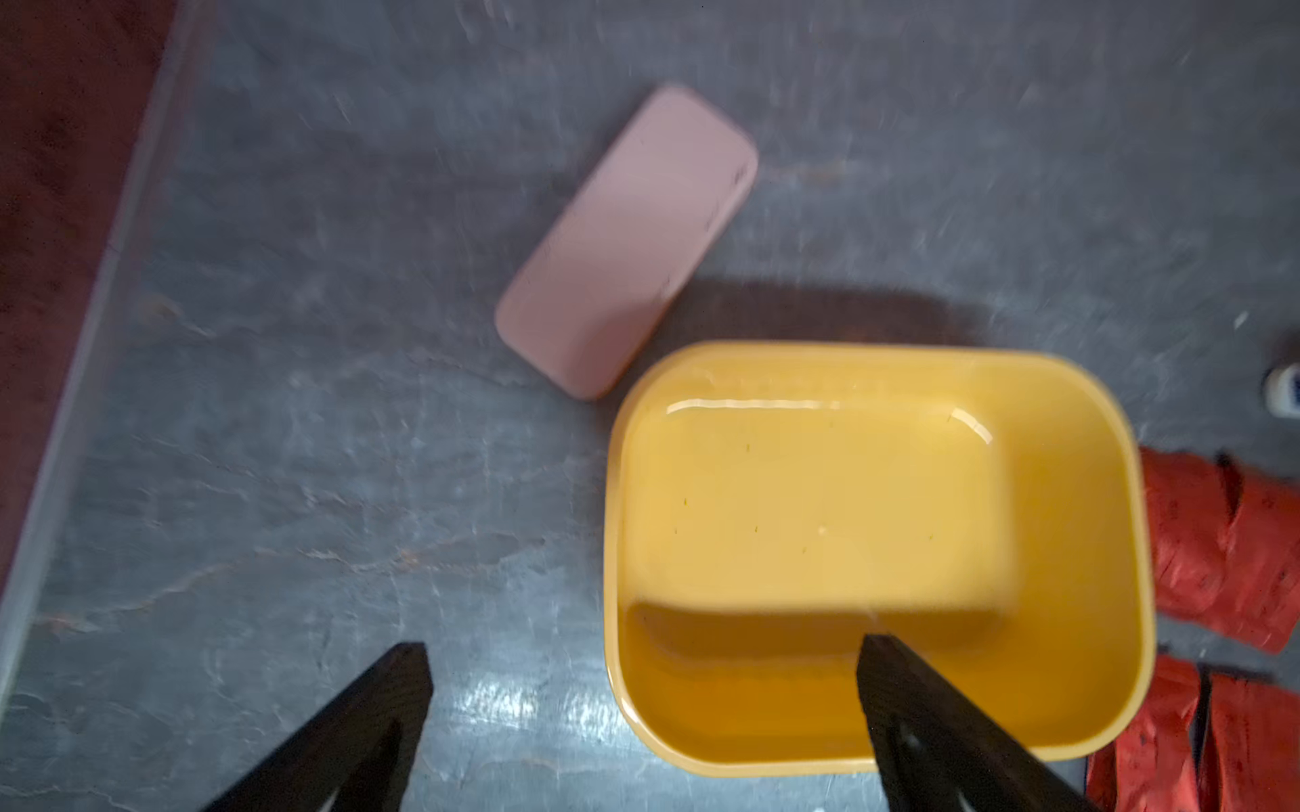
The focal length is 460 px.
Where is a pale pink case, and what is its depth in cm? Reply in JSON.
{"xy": [593, 289], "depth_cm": 22.6}
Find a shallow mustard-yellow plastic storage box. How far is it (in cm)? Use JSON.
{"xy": [846, 492], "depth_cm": 25.3}
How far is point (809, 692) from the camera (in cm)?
22.7
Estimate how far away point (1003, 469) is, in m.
0.258
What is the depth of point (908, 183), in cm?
28.2
